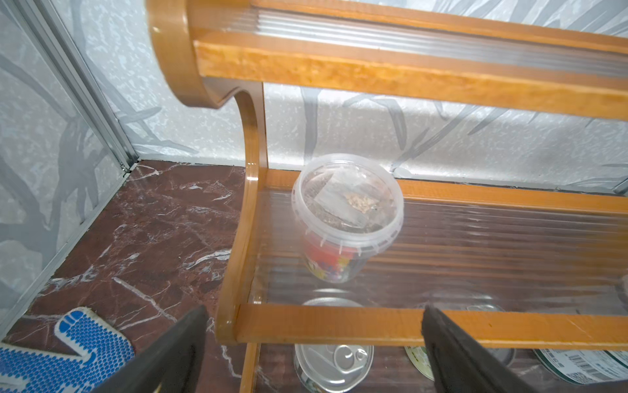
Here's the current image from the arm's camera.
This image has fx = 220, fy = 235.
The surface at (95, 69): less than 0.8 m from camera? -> Yes
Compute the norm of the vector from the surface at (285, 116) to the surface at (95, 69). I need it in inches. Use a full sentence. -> As the crow flies, the surface at (285, 116) to the surface at (95, 69) is 12.5 in.
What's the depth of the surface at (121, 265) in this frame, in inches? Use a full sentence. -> The surface at (121, 265) lies at roughly 12.1 in from the camera.
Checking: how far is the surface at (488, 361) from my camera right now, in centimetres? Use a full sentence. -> In this image, the depth of the surface at (488, 361) is roughly 6.4 cm.
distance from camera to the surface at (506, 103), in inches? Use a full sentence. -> The camera sees the surface at (506, 103) at a depth of 2.9 in.
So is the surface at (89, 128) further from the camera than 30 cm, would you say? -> Yes
